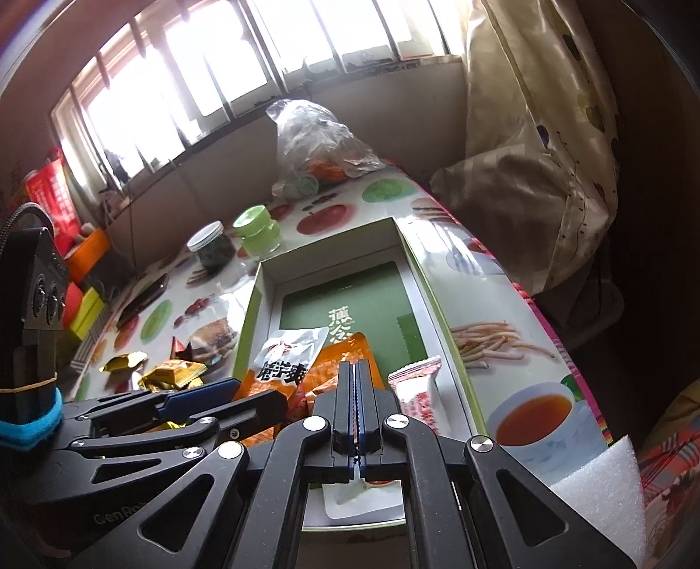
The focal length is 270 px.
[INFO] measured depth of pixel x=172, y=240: 62.8 cm
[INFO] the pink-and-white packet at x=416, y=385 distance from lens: 14.3 cm
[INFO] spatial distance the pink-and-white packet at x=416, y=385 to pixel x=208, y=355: 22.2 cm
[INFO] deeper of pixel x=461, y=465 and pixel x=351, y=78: pixel x=351, y=78
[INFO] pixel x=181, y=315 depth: 34.6 cm
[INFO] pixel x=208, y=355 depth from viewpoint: 25.8 cm
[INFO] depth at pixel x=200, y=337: 28.8 cm
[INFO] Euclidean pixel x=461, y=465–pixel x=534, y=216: 51.7 cm
